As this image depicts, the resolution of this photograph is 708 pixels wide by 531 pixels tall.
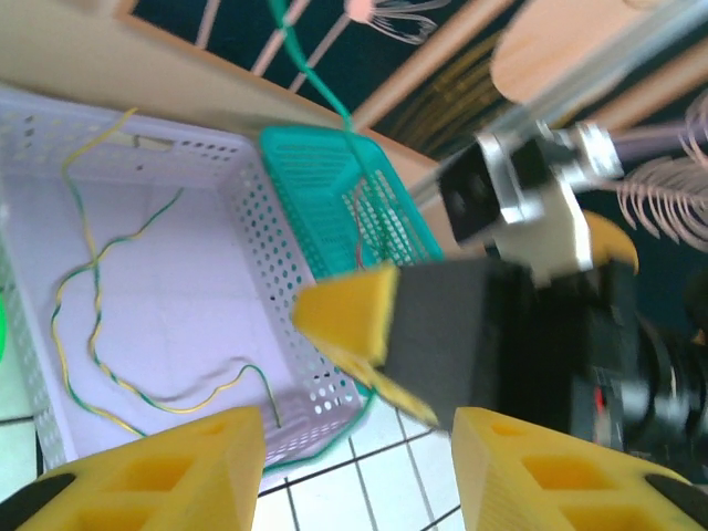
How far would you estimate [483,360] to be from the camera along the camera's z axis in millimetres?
145

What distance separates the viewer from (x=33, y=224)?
36.8 centimetres

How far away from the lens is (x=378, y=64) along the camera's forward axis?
56.1 centimetres

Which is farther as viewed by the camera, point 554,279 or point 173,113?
point 173,113

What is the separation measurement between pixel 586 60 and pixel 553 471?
0.770 metres

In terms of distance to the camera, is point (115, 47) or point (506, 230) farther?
point (115, 47)

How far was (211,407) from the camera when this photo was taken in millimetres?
404

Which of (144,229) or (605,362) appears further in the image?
(144,229)

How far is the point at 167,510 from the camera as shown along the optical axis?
57mm

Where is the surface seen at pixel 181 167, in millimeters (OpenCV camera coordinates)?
(-186, -110, 477)

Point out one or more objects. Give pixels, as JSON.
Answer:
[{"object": "green cable", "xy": [315, 83]}, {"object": "lilac basket", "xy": [33, 365]}]

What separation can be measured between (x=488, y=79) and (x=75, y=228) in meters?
0.576

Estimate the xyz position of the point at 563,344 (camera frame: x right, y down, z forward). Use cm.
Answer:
(6.6, 2.4, 13.6)

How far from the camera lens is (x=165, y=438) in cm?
7.6

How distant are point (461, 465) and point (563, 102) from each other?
30.04 inches

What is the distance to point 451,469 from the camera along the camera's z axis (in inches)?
24.02

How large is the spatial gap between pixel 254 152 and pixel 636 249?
1.825ft

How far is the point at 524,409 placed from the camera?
13.9 centimetres
